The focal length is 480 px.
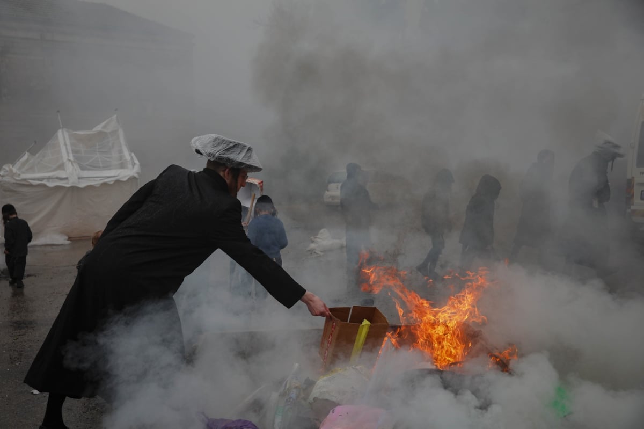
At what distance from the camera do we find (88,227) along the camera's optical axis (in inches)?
342

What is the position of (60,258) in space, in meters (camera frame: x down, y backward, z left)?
(0.69, -7.49, 4.07)

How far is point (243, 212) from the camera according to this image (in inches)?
238

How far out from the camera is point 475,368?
2330mm

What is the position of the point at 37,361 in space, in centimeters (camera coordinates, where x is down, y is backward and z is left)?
(62, -202, 119)

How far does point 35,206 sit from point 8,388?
6025 millimetres

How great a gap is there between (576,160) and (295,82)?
155 inches

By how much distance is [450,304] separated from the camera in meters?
2.81

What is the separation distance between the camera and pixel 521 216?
5.45 m

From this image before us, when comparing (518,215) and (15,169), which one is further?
(15,169)

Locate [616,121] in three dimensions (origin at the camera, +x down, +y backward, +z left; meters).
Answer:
(-1.11, -5.75, -3.52)

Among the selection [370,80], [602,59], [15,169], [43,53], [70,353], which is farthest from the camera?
[43,53]

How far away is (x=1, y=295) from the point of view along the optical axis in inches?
219

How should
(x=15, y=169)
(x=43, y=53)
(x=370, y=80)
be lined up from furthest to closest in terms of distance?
(x=43, y=53)
(x=15, y=169)
(x=370, y=80)

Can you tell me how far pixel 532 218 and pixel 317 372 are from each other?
3649 millimetres

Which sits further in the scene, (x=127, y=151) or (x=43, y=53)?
(x=43, y=53)

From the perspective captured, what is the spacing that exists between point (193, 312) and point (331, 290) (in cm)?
202

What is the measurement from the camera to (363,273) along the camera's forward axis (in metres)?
5.23

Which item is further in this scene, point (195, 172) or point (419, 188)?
point (419, 188)

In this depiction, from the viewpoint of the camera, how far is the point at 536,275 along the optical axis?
12.3ft

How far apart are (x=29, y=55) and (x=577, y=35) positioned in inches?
551

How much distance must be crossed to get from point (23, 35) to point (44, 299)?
34.4ft

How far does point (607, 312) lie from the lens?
9.71ft
